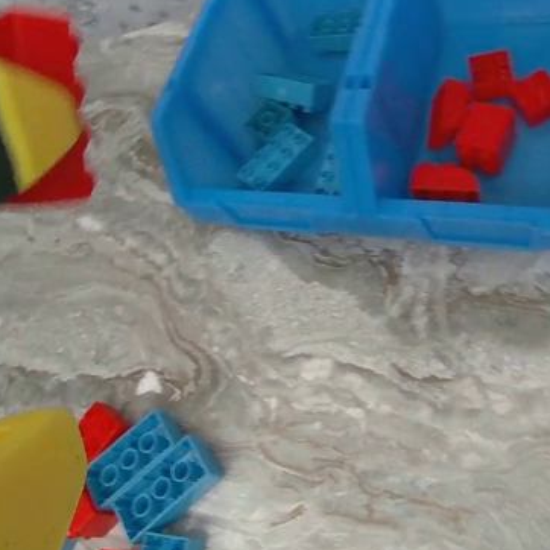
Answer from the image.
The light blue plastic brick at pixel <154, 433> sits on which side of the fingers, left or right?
Left, no doubt.
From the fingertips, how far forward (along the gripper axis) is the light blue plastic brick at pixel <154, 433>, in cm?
Estimated 22.7 cm.
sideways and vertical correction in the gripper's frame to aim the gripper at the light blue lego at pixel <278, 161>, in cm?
It's 6.6 cm left and 10.0 cm down in the gripper's frame.
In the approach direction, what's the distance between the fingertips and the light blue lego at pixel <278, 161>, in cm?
38.2 cm along the approach axis.
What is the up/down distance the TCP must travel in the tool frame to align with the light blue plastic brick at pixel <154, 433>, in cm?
Shift 23.6 cm down to line up.
